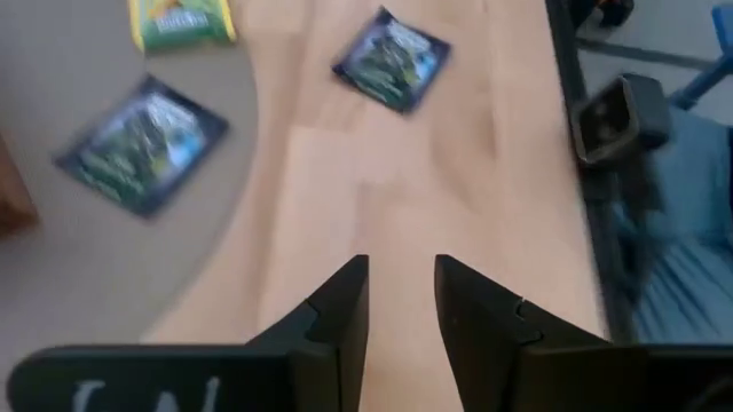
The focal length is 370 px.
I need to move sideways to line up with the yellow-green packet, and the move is 14.4 centimeters left.
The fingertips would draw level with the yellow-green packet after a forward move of 18.1 centimeters.
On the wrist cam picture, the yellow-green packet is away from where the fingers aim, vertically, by 8.9 centimeters up.
